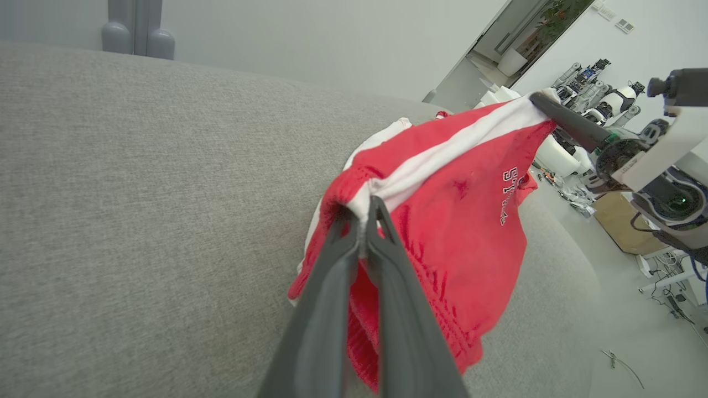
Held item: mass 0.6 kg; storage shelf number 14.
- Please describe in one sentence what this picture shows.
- A gripper in the foreground and another robotic arm on the right hold a red and white piece of fabric above a grey surface, with assorted equipment visible in the background.
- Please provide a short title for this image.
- Robotic Grippers Handling a Garment
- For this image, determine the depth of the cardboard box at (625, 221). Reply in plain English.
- It's roughly 71.8 inches from the lens.
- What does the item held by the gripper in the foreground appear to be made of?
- It appears to be made of soft fabric.
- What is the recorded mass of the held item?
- The recorded mass of the held item is 0.6 kg.
